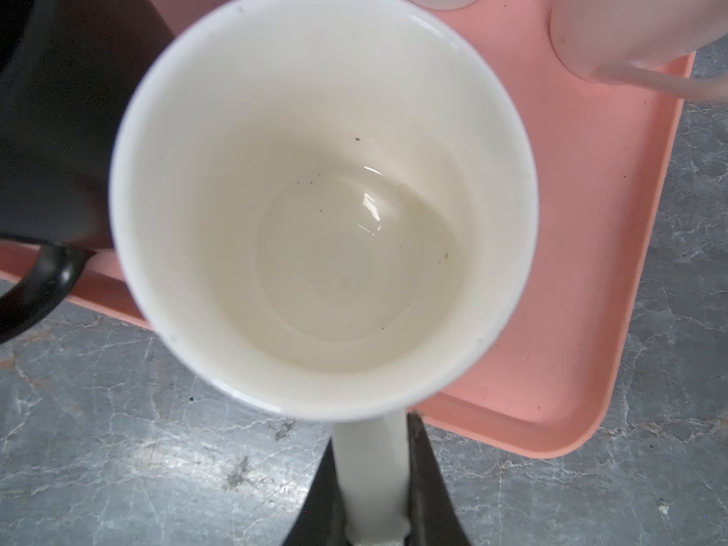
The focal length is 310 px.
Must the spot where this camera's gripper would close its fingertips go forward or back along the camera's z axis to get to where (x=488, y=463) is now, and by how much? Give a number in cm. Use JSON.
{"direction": "forward", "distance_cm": 5.8}

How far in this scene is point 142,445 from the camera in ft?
0.48

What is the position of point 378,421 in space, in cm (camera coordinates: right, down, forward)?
(0.4, 3.0, 6.9)

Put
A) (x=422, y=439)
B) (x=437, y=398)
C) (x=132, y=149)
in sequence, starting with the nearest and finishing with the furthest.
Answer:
(x=132, y=149) → (x=422, y=439) → (x=437, y=398)

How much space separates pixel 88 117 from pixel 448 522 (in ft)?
0.35

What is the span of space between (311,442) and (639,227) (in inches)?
7.46

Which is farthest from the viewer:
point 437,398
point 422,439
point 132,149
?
point 437,398

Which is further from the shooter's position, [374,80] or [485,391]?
[485,391]

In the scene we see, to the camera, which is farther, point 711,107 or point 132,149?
point 711,107

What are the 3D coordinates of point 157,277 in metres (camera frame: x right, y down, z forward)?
(-0.037, 0.001, 0.057)

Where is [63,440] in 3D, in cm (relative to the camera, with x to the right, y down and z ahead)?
(-13.3, 6.9, 14.6)

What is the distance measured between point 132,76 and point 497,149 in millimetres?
83

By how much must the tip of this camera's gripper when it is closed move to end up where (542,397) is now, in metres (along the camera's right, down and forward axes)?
(0.086, 0.011, 0.057)

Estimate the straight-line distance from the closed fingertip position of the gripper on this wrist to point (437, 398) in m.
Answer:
0.06

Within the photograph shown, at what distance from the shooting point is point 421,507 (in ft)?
0.22

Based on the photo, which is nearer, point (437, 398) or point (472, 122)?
point (472, 122)

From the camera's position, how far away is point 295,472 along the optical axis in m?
0.15

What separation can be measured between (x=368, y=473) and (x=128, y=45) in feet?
0.34

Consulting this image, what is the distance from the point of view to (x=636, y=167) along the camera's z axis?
15.6cm

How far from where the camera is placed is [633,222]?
0.15m

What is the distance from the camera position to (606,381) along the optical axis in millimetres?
143

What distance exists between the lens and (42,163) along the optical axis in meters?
0.06

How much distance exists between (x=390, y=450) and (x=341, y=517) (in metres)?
0.01

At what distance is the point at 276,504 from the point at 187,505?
4.0 centimetres

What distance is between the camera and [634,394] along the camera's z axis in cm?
15.8

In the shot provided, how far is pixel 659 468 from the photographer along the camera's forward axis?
157 millimetres

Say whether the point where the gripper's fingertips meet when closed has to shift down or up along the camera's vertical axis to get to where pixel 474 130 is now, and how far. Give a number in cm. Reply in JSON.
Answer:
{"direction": "up", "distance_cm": 7.8}
